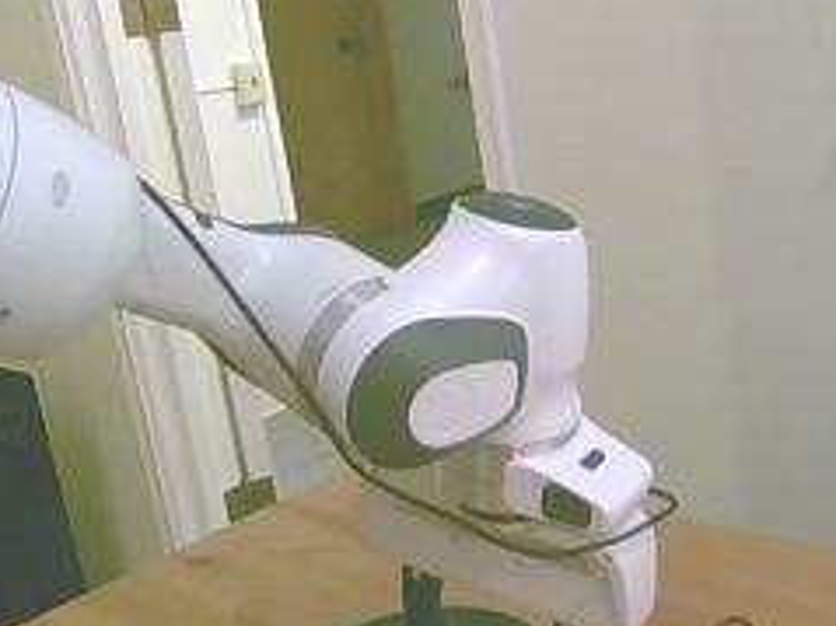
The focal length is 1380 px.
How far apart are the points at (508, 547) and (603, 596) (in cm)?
6.6
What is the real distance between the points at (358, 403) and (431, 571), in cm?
22.6
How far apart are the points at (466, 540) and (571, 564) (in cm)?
7.1
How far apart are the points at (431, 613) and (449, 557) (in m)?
0.056
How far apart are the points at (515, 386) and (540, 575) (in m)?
0.151
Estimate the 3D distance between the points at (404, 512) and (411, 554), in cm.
2.9
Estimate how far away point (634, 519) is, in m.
0.812
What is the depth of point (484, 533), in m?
0.842
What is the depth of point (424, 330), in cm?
69.7
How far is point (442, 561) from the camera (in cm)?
86.2
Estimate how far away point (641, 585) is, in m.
0.810
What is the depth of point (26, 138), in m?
0.524
